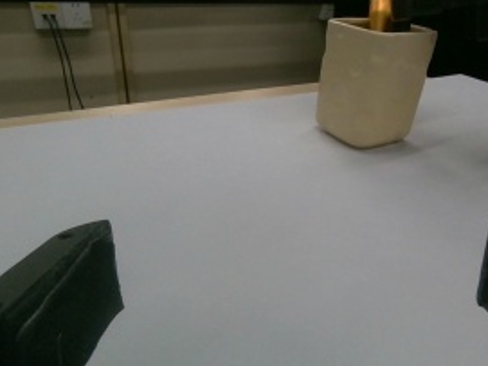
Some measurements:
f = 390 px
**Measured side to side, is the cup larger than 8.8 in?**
no

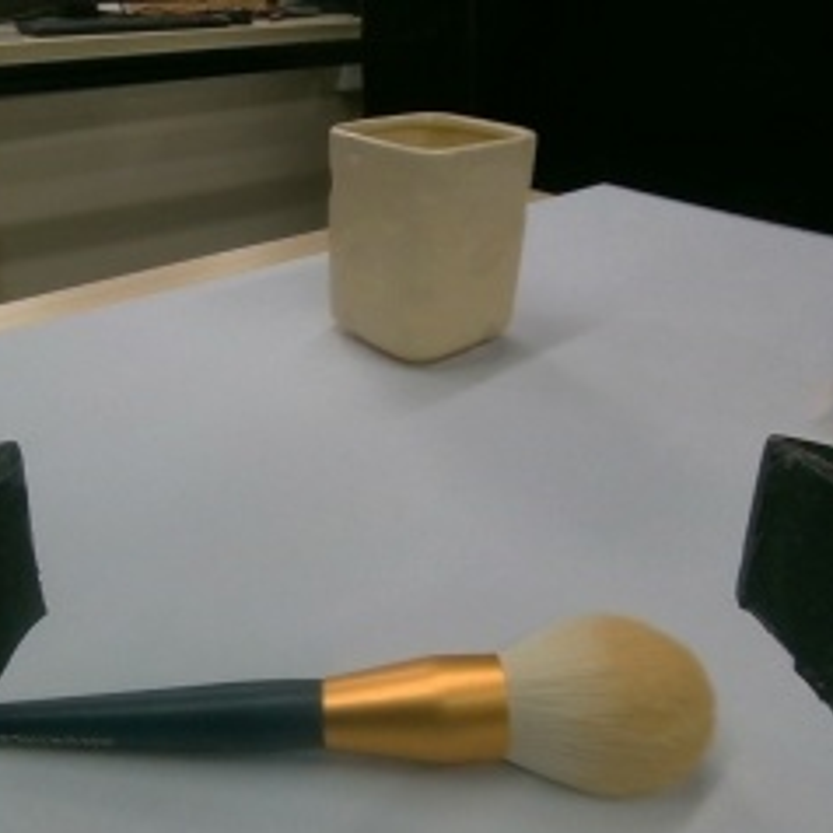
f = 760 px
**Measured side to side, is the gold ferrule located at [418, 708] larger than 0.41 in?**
yes

